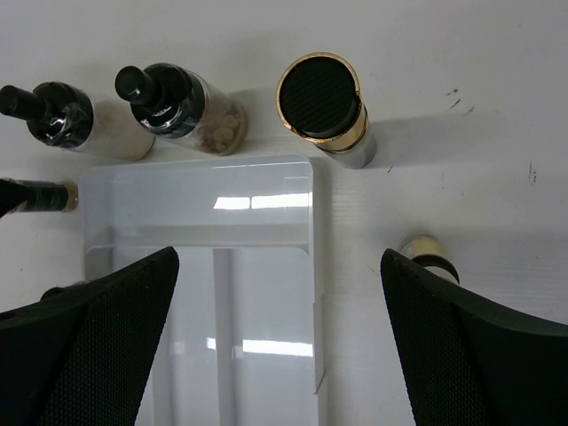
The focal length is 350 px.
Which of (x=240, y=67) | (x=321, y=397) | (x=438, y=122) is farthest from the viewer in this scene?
(x=240, y=67)

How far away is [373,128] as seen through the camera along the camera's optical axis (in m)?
0.332

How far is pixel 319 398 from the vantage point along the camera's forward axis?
13.00 inches

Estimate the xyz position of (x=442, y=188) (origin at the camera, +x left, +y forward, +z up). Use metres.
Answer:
(-0.136, 0.315, 0.020)

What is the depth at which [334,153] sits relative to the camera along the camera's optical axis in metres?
0.238

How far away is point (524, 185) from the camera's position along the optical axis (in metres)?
0.295

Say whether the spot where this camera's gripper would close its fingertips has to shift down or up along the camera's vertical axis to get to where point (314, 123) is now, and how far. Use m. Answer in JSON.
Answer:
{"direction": "up", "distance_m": 0.063}

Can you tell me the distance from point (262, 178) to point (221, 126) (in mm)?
69

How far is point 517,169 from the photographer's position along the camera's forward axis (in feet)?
0.973

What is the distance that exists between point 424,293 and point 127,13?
0.469 m

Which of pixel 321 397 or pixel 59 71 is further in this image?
pixel 59 71

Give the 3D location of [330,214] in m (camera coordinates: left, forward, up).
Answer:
(-0.038, 0.345, -0.004)

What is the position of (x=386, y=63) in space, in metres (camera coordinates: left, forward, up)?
(-0.089, 0.327, 0.139)

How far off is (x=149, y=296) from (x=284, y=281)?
0.803ft

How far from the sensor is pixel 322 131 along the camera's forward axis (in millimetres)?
176

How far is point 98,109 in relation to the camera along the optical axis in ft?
1.075

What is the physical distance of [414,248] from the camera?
0.258m

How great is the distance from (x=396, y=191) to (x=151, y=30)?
333 millimetres

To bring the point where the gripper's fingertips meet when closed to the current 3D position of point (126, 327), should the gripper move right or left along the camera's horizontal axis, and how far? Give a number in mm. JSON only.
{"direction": "left", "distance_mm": 44}

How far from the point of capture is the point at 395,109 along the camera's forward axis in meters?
0.325

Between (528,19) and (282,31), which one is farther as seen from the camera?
(282,31)

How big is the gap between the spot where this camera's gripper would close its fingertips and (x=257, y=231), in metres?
0.219

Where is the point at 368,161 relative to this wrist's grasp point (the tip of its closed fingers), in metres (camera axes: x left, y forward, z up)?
(-0.077, 0.173, 0.065)

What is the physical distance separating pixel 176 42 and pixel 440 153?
0.310 meters

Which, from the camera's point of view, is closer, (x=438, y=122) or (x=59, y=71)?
(x=438, y=122)

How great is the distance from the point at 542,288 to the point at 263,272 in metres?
0.254

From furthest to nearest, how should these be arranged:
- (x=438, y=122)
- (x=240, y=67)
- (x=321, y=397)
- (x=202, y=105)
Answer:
(x=240, y=67) → (x=321, y=397) → (x=438, y=122) → (x=202, y=105)
